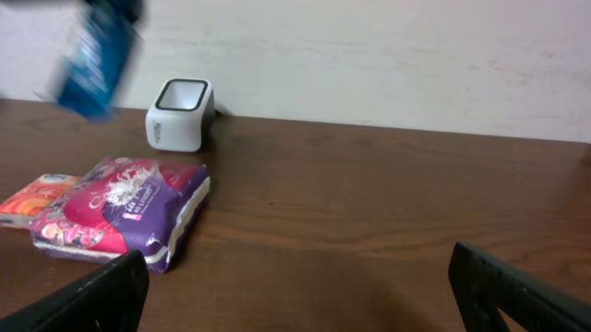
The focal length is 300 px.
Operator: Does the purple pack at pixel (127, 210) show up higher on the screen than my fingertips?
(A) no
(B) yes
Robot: B
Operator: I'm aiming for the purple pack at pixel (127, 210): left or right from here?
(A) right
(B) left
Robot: B
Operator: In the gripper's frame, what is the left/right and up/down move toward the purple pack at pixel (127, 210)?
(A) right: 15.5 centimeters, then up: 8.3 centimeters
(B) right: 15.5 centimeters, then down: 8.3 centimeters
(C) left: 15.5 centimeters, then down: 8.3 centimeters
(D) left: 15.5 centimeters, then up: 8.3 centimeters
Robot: C
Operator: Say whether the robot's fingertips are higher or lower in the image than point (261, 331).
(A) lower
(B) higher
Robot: B
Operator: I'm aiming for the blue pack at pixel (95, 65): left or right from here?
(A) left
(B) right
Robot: A
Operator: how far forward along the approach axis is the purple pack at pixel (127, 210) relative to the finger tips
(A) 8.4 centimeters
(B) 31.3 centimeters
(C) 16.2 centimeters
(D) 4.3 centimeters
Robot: C
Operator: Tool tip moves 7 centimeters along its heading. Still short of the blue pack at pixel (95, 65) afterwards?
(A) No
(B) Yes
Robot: B
